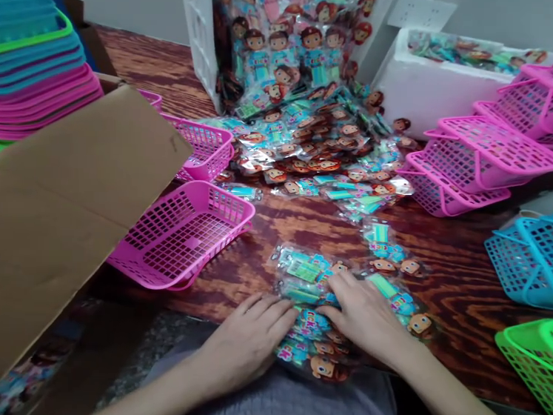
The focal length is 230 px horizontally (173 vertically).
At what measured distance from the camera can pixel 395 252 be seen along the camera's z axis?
0.45 m

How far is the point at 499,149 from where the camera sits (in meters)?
0.40

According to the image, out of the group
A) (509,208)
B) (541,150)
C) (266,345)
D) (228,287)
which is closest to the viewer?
(266,345)

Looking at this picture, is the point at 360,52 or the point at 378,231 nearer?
the point at 378,231

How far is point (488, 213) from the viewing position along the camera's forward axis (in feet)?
1.93

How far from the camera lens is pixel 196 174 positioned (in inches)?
16.98

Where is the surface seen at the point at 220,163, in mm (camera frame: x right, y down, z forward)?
(-117, -121, 482)

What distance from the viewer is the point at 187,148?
0.34 meters

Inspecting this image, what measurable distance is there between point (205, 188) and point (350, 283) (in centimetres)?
30.2

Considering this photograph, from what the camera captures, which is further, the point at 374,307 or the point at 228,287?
the point at 228,287

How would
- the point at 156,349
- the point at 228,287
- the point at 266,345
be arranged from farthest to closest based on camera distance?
the point at 156,349 > the point at 228,287 > the point at 266,345

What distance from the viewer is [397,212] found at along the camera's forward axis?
0.54 meters

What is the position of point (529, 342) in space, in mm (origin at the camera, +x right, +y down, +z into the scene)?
(360, 256, 325)

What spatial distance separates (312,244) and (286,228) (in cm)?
6.8

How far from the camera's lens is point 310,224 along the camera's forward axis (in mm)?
480

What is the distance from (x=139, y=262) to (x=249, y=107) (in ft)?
1.69

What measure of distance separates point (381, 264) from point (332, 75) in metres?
0.58

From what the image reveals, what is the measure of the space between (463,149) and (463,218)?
24.4cm

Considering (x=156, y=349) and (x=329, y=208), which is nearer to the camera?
(x=329, y=208)

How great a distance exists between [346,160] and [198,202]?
406mm

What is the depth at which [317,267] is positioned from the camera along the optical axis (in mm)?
409

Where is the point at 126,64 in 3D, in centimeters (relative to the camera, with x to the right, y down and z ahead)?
(-52.1, -65.5, 80.1)

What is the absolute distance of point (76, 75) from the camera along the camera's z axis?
22.5 centimetres
